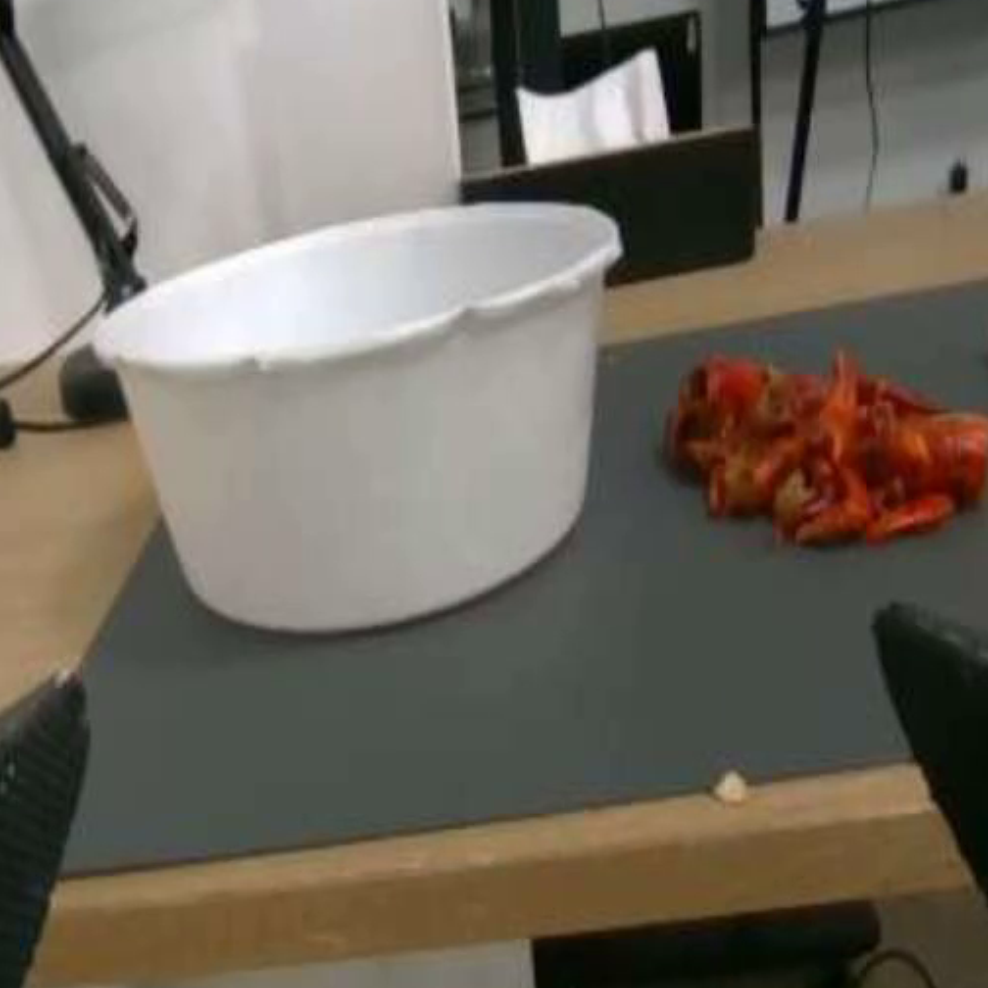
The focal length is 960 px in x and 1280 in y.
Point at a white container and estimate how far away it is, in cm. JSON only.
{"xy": [359, 398], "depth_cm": 34.5}
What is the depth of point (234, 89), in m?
0.908
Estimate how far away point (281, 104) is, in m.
0.905
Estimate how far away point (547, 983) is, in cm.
128.3
